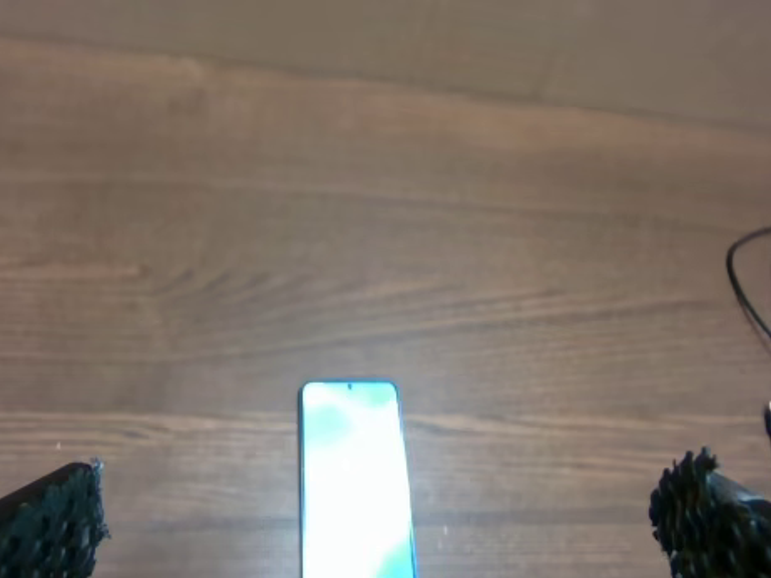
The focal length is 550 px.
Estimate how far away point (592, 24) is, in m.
0.555
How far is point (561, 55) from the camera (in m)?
0.584
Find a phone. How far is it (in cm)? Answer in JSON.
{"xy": [357, 533], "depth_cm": 37.3}
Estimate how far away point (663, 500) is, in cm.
9.5
